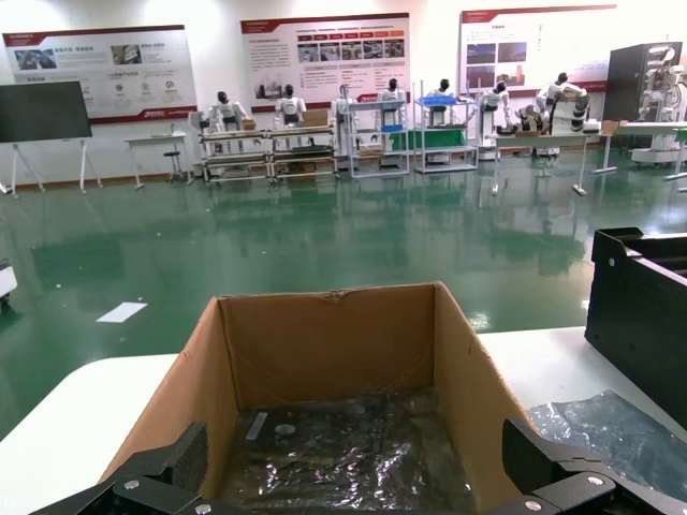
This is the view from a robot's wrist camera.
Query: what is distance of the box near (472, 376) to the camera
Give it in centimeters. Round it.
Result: Around 34 cm.
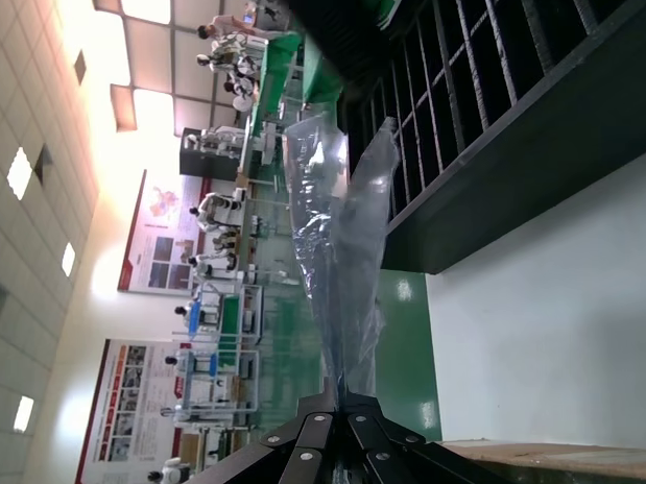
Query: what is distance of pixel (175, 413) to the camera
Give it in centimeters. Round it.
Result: Around 620 cm.
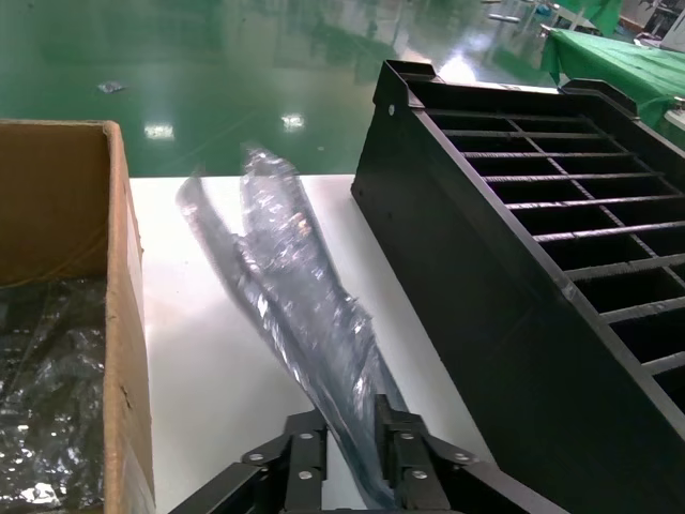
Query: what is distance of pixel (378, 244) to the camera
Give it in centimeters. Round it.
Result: Around 47 cm.
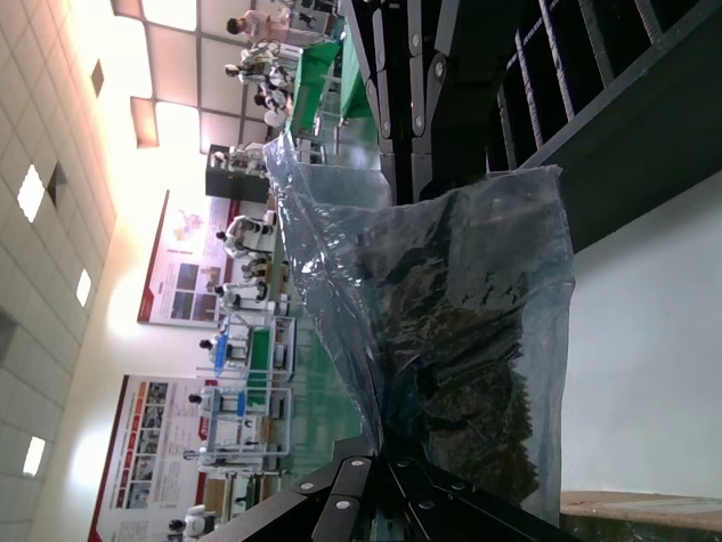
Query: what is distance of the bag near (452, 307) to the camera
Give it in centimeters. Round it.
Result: Around 17 cm.
